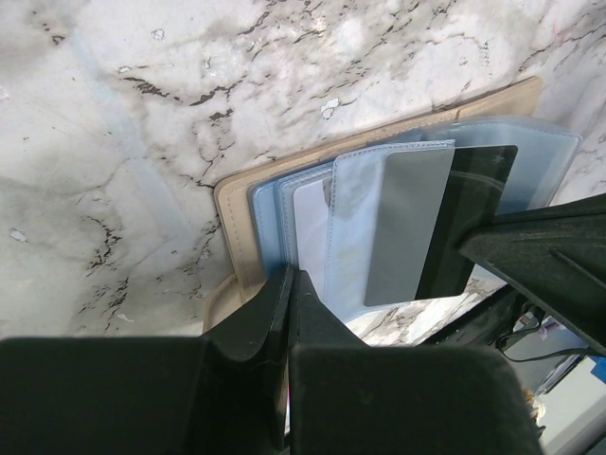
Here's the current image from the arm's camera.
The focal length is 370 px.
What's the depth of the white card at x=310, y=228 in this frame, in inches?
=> Roughly 5.6 inches
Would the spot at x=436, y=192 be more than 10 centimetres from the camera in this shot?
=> Yes
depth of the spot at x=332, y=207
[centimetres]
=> Roughly 14.1 centimetres
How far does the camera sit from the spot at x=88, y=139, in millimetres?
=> Roughly 94 millimetres
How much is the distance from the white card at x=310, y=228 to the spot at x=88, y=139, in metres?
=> Roughly 0.078 metres
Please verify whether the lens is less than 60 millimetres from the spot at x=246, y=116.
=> No
